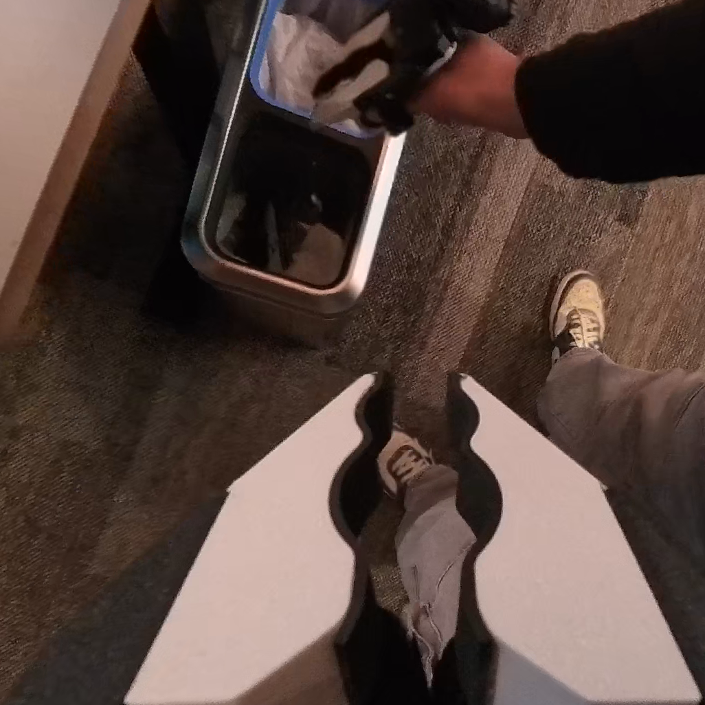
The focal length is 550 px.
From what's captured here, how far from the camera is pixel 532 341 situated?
1105 millimetres

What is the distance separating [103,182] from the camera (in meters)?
1.090

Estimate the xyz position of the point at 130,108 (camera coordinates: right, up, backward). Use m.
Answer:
(-0.364, 0.400, -1.110)

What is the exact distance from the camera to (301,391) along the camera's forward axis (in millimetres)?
1066

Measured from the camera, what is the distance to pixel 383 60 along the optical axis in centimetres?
52.2

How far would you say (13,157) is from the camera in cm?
39.3

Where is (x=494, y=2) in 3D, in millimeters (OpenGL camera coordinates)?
(114, 254, -454)

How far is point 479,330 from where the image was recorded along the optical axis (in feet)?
3.614

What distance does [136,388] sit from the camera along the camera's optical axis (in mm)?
1049

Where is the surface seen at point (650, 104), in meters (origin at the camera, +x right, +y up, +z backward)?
(0.191, 0.150, -0.353)

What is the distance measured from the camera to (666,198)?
115.9cm

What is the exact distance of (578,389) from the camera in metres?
0.725
